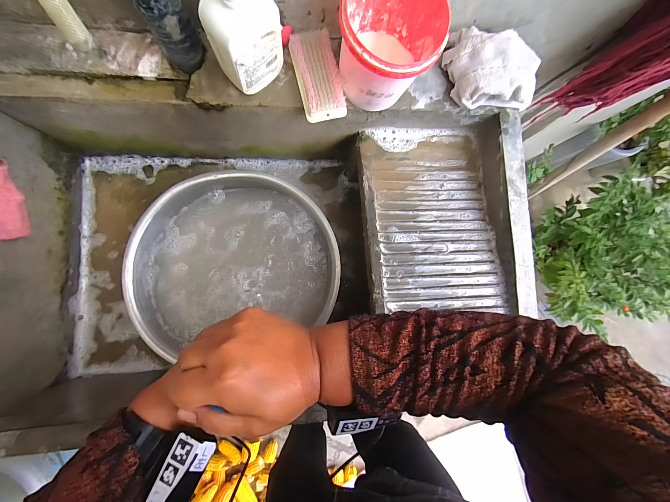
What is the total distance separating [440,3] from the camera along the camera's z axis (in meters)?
0.352

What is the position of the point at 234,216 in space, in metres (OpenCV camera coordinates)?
(-0.204, -0.070, 0.571)

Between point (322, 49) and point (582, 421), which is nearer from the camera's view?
point (582, 421)

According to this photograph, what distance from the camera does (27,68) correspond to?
0.395 meters

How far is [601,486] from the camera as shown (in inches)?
6.26

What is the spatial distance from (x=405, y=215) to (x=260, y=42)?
33.0 cm

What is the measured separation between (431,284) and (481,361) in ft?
0.871

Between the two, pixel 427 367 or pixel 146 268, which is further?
pixel 146 268

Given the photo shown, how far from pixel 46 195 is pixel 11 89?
0.591 ft

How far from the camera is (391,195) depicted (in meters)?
0.511

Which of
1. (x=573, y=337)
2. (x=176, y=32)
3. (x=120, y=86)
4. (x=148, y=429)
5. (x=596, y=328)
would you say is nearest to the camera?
(x=573, y=337)

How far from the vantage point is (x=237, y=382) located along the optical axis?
0.664 feet

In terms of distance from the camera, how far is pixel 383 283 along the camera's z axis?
46.7cm

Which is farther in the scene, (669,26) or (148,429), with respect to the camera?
(669,26)

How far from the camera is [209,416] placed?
210 millimetres

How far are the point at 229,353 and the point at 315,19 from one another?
0.472 metres

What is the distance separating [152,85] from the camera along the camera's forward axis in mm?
423

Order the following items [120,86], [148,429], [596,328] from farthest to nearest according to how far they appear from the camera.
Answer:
[596,328] → [120,86] → [148,429]

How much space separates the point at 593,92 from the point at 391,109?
36.9 centimetres

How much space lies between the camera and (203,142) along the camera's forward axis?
563 mm

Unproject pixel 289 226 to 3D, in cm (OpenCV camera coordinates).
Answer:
(-9.0, -4.8, 56.6)

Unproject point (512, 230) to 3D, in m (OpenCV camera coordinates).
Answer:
(0.302, -0.035, 0.477)

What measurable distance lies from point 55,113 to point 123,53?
0.147 metres
